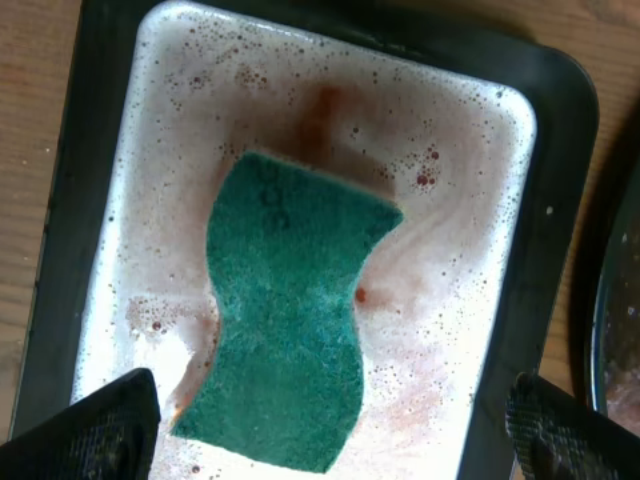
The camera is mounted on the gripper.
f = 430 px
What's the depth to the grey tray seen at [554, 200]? 19.5cm
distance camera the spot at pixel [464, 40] 18.0cm
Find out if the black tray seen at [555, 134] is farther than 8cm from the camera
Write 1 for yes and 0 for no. 1
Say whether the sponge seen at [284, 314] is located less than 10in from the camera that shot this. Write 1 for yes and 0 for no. 1
